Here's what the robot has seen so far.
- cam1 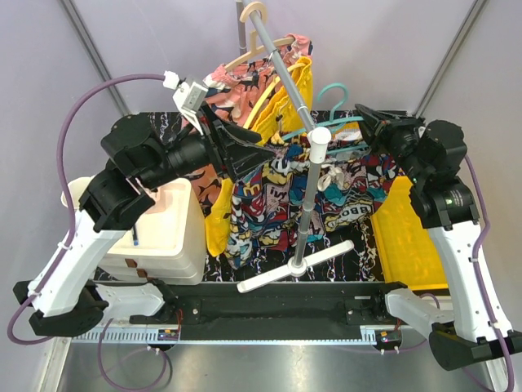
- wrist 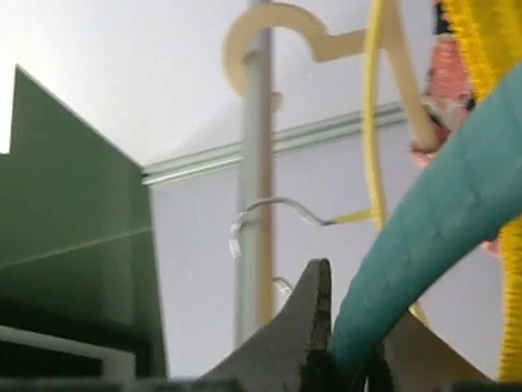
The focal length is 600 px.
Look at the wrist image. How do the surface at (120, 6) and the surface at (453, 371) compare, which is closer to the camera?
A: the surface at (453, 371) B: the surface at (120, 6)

A

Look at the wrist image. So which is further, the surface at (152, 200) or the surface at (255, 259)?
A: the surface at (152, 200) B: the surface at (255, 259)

A

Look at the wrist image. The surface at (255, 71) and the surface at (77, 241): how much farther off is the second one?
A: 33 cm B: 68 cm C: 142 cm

C

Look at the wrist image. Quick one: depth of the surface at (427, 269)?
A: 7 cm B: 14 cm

A

